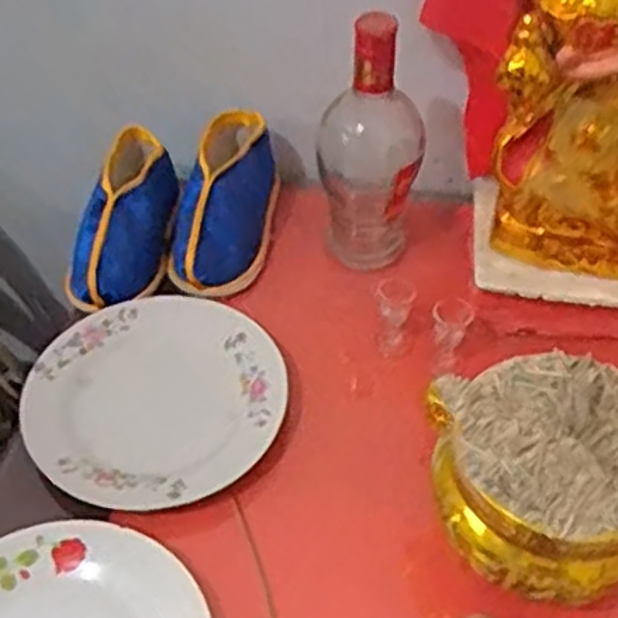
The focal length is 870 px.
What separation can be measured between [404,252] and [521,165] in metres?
0.19

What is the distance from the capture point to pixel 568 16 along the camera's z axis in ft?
1.83

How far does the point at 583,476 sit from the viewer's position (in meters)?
0.49

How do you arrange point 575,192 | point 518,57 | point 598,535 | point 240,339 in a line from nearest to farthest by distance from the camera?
point 598,535 < point 518,57 < point 575,192 < point 240,339

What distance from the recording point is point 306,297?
0.77 metres

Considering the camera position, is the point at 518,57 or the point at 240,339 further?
the point at 240,339

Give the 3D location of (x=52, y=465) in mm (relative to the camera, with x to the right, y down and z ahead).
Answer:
(-186, 113, 626)

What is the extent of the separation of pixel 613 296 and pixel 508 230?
0.306 ft

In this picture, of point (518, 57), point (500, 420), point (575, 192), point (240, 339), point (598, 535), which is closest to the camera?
point (598, 535)

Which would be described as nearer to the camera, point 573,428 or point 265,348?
point 573,428

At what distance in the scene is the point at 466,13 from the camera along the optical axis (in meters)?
0.69

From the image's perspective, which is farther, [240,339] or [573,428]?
[240,339]

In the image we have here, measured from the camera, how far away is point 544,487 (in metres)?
0.49

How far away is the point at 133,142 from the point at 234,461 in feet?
1.02

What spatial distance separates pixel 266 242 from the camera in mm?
805

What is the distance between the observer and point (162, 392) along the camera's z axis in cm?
68.1

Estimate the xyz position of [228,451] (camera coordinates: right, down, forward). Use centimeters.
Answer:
(-5.9, 10.5, 64.0)

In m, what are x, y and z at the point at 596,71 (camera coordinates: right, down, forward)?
(0.186, -0.154, 0.576)

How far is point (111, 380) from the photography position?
2.264 ft

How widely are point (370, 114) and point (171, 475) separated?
0.32 metres

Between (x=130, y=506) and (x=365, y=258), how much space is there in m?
0.31

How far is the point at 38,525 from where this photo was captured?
0.60 meters

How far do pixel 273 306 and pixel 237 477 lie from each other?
0.18 metres
